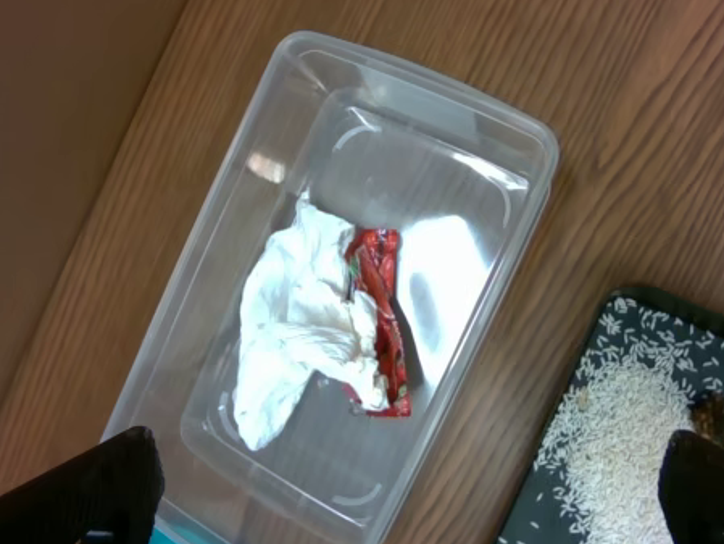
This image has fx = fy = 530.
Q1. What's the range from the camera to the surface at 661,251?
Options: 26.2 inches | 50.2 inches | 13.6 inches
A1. 13.6 inches

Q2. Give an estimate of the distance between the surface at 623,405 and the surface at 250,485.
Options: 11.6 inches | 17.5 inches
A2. 11.6 inches

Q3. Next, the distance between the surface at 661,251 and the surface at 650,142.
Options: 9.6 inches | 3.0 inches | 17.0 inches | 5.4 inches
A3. 3.0 inches

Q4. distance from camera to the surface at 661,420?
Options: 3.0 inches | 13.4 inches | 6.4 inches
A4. 13.4 inches

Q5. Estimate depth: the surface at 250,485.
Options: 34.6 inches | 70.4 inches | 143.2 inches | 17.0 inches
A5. 17.0 inches

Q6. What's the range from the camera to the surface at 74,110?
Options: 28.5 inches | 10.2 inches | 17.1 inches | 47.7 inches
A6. 17.1 inches

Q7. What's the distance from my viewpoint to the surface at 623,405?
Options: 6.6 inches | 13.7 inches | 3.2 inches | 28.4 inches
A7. 13.7 inches

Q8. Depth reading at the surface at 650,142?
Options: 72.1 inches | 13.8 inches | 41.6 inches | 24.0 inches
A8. 13.8 inches

